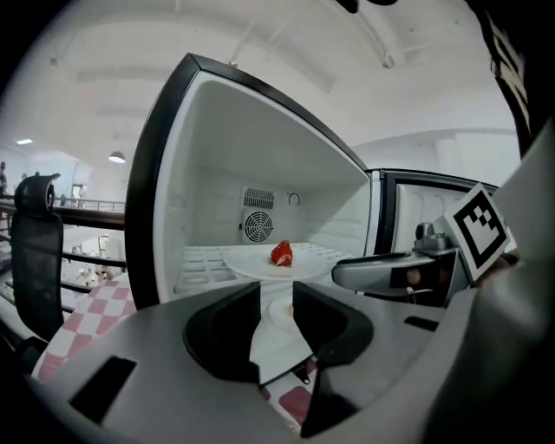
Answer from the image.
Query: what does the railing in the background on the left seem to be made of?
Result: it looks like it's made of metal.
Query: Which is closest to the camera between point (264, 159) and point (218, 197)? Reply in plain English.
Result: It looks like point (264, 159) is nearer.
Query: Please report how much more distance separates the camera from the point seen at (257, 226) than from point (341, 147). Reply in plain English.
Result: Just about 14.7 cm.
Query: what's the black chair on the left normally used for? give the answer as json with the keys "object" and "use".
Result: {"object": "black chair", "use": "sitting on"}
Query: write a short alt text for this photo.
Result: gripper facing a small open fridge with a red item inside
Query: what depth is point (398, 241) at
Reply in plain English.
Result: 22.1 cm.
